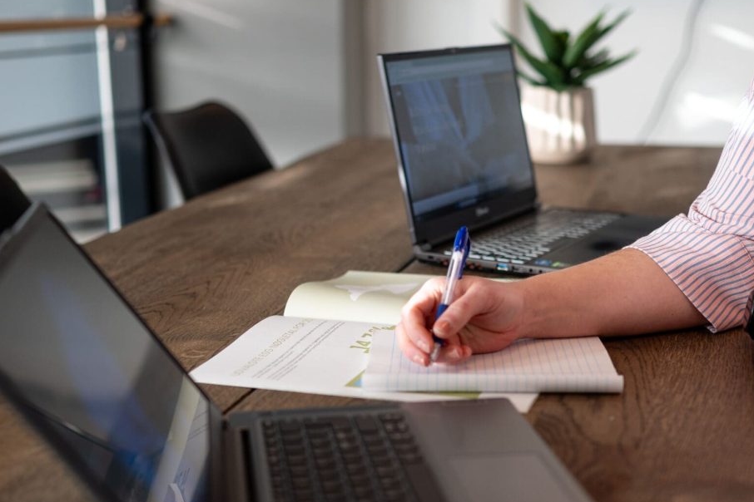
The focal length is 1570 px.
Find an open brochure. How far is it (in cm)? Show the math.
Pixel: (325, 341)
Edges: (190, 373), (533, 393)
Size in the image = √((533 - 190)² + (393 - 373)²) = 344 px
Actual size ≈ 28.2 cm
Depth = focal length · actual size / size in the image = 1570 · 28.2 / 344 = 128.7 cm
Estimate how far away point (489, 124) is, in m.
1.766
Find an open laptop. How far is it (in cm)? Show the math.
Pixel: (483, 168)
Edges: (388, 56), (565, 265)
Size in the image = √((565 - 388)² + (265 - 56)²) = 274 px
Actual size ≈ 29.3 cm
Depth = focal length · actual size / size in the image = 1570 · 29.3 / 274 = 167.9 cm
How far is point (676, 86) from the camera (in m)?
3.660
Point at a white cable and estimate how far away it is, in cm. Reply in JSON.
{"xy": [677, 62], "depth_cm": 363.9}
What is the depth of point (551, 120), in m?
2.236
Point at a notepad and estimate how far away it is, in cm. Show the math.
Pixel: (498, 369)
Edges: (366, 369), (613, 366)
Size in the image = √((613 - 366)² + (369 - 366)²) = 247 px
Actual size ≈ 18.9 cm
Depth = focal length · actual size / size in the image = 1570 · 18.9 / 247 = 120.1 cm
